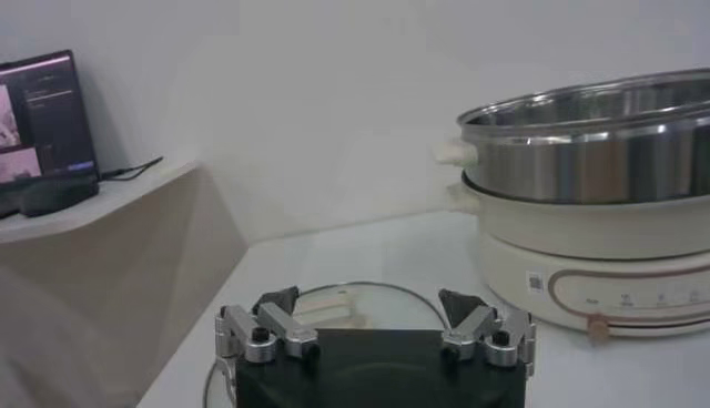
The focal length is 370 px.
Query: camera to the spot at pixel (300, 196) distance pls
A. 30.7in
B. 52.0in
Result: A
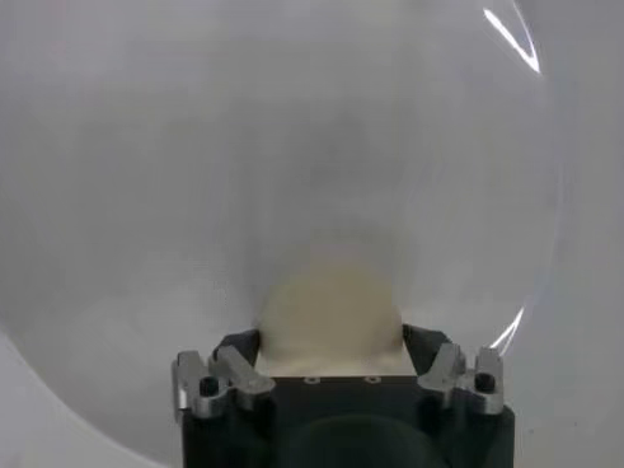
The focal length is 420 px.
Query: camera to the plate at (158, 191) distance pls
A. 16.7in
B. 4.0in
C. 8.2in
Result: C
